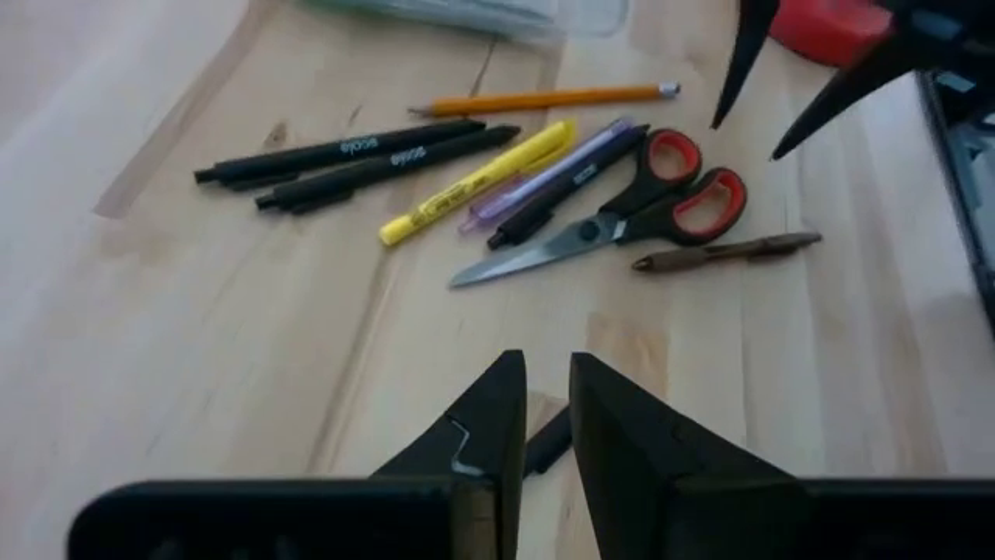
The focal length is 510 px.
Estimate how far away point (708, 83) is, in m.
0.368
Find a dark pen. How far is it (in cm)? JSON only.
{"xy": [530, 218], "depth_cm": 26.2}
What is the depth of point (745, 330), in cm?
27.5
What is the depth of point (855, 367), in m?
0.285
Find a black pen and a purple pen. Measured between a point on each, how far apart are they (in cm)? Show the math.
Black pen: at (243, 173), depth ≈ 22.8 cm
Purple pen: at (495, 207), depth ≈ 26.0 cm
Difference in the image plane ≈ 11.5 cm
Depth difference = 26.0 - 22.8 = 3.2 cm
Total distance = sqrt(difference in the image plane^2 + depth difference^2) = sqrt(11.5^2 + 3.2^2) = 11.9 cm
